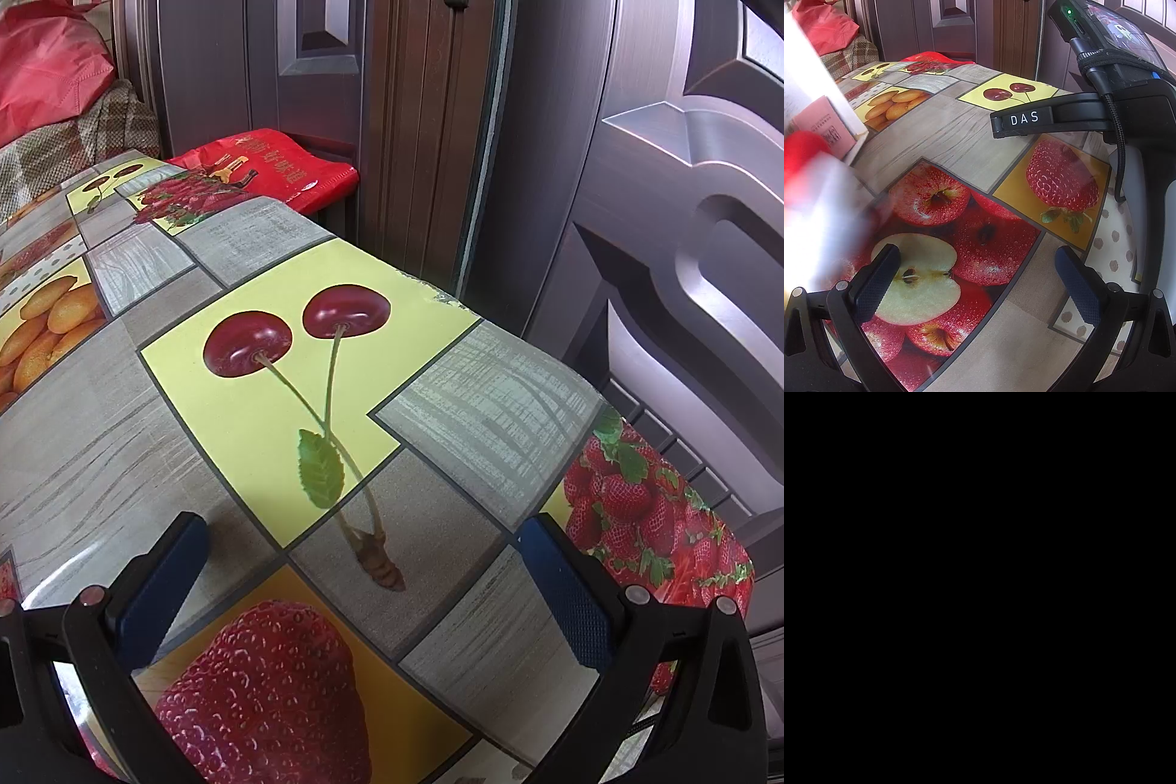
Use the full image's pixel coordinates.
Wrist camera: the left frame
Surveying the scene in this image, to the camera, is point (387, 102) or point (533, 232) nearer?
point (387, 102)

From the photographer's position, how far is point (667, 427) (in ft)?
1.15

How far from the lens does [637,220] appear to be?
273mm

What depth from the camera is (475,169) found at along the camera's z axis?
0.789ft

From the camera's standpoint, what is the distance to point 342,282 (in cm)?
16.9

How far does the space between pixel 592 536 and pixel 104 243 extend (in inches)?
13.44

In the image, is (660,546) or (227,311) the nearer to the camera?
(660,546)

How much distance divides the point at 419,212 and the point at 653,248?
231 millimetres

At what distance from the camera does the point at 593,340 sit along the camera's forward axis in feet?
1.24

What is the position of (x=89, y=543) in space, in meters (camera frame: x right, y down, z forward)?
(-0.103, 0.051, 0.088)

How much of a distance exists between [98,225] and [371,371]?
0.960 feet

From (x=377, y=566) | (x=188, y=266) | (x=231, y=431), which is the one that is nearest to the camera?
(x=377, y=566)

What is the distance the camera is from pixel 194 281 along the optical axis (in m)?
0.17

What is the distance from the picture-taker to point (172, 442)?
0.12 m

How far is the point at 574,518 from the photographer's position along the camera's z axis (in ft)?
0.36

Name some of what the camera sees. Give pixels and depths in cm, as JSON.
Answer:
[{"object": "table", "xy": [85, 435], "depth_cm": 11.3}]

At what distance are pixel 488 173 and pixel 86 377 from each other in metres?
0.30

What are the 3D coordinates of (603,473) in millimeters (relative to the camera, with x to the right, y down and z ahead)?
(78, 29, 119)
